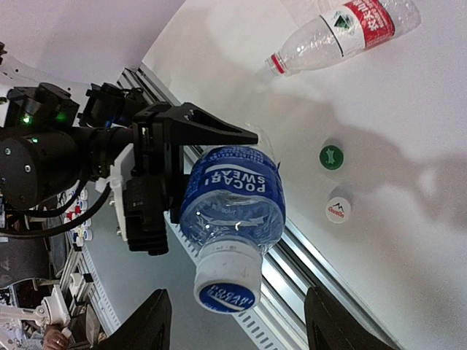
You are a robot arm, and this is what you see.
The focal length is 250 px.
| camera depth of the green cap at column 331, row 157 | 0.288 m |
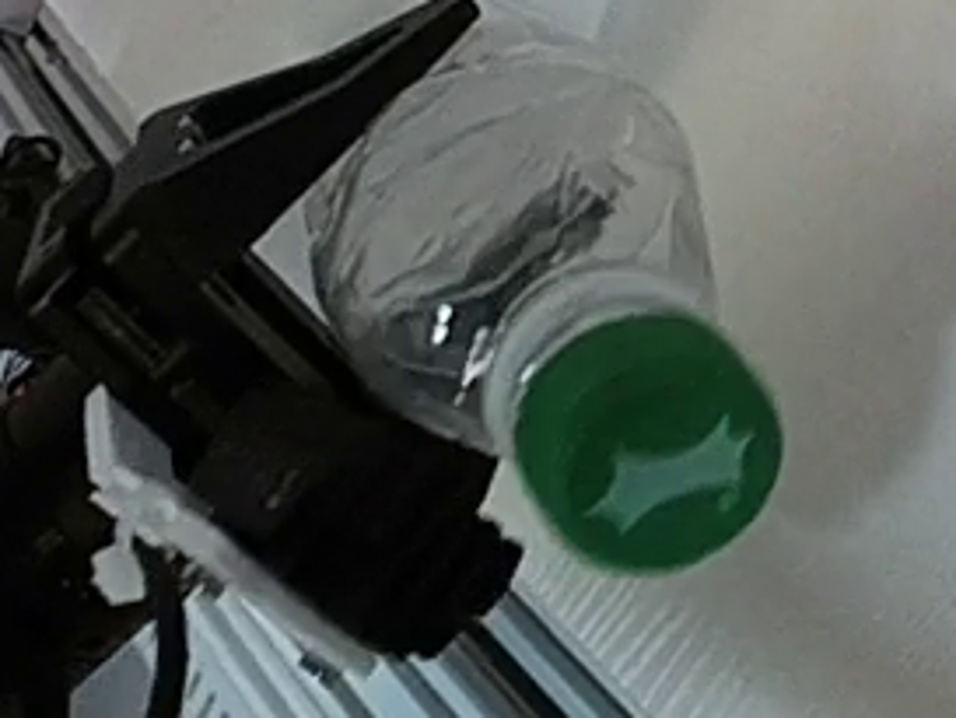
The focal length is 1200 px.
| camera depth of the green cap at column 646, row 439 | 0.134 m |
